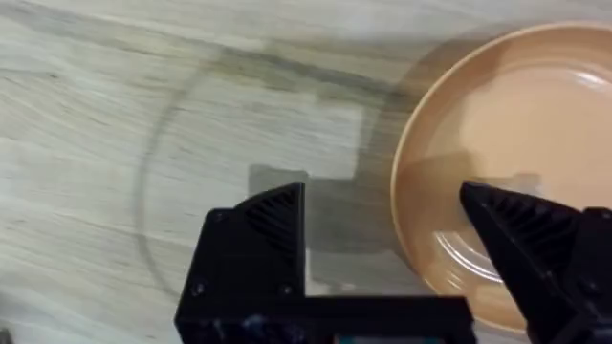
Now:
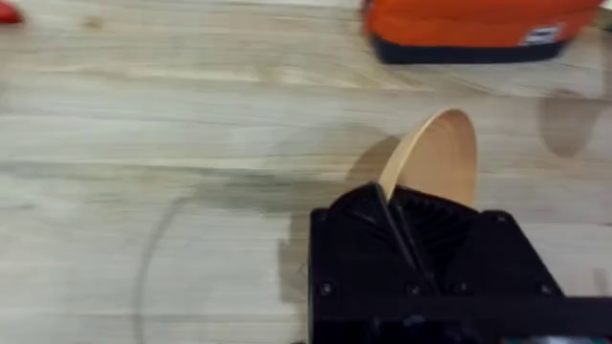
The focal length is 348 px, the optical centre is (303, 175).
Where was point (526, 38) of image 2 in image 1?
out of view
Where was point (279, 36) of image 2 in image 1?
out of view
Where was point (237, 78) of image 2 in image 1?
out of view
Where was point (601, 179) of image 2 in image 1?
out of view
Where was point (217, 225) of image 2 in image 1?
[306, 144]
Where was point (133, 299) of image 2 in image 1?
[185, 220]
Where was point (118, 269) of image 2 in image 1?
[168, 178]
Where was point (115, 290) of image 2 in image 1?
[163, 204]
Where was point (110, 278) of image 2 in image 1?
[158, 187]
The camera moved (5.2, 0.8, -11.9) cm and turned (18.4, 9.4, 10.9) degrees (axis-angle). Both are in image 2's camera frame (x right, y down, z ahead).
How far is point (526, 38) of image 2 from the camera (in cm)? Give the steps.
Same point in image 1: out of view, so can't triangulate
Depth ≈ 34.5 cm
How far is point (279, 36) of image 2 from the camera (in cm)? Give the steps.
Same point in image 1: out of view, so can't triangulate
Depth ≈ 39.5 cm
